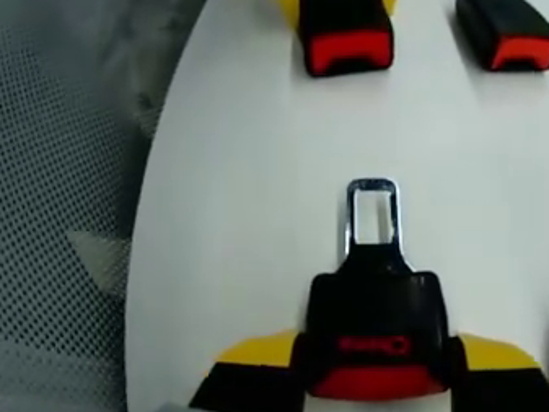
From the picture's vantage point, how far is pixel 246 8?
0.778 ft

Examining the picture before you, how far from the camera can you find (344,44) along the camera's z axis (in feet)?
0.541

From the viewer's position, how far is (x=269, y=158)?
0.170 metres

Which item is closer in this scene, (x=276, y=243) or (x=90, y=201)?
(x=276, y=243)

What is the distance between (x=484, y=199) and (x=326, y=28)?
11.8cm

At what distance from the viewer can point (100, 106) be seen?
0.196 m

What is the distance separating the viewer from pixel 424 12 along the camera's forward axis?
0.644 ft

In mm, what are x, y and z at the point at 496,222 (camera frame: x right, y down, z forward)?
(96, 8, 129)

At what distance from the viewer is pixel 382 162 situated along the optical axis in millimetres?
155

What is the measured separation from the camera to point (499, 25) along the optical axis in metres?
0.141

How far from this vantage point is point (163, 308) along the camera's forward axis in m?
0.151

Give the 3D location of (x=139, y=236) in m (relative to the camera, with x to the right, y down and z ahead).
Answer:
(-0.071, 0.016, 0.170)

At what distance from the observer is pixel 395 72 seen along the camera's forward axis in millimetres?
177

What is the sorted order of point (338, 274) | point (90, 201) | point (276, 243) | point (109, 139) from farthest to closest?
point (109, 139) → point (90, 201) → point (276, 243) → point (338, 274)

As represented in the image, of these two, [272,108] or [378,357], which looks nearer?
[378,357]

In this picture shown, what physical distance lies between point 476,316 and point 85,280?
7.20 inches

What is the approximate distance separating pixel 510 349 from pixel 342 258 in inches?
3.03

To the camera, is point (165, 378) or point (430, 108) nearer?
point (165, 378)

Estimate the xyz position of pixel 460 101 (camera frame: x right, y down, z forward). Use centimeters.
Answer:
(9.7, -5.6, 15.9)

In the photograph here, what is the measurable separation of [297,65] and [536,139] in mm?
144

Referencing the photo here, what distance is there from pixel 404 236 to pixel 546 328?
0.076 m

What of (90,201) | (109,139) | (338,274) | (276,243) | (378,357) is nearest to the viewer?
(378,357)

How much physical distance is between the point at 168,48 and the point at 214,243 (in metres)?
0.182
